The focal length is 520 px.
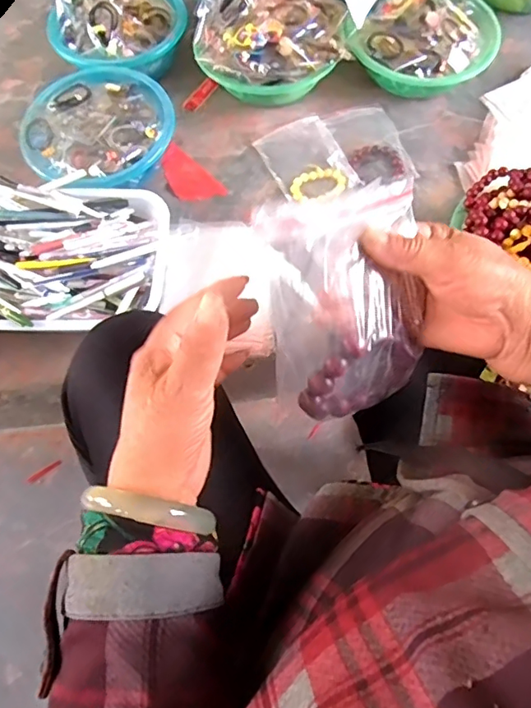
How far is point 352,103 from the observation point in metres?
0.86

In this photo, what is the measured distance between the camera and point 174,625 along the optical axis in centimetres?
25.4

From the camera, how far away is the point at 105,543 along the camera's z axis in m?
0.26

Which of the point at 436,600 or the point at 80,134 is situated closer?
the point at 436,600

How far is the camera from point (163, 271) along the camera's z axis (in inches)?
26.76

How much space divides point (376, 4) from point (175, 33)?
337 millimetres

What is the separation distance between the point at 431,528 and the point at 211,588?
120mm

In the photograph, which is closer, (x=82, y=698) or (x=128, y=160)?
(x=82, y=698)

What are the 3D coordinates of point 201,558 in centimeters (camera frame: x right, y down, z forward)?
(-3.4, 11.0, 27.7)

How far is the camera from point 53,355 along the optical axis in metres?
0.69

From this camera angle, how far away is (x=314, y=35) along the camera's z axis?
0.81m

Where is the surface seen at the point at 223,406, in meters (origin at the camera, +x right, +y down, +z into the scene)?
(-0.039, 0.048, 0.470)

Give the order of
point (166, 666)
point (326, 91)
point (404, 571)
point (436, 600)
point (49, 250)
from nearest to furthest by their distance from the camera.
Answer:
point (436, 600), point (404, 571), point (166, 666), point (49, 250), point (326, 91)

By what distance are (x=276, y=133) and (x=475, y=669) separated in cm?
79.4

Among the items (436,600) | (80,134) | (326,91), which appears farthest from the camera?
(326,91)

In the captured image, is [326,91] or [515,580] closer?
[515,580]

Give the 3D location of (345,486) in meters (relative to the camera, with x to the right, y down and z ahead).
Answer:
(0.055, 0.090, 0.352)

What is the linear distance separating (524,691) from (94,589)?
0.624 ft

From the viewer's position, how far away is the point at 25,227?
25.42 inches

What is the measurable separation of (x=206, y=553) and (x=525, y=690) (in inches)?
6.62

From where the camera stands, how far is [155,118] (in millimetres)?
782

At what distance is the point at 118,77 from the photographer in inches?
31.40

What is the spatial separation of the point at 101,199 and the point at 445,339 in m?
0.54
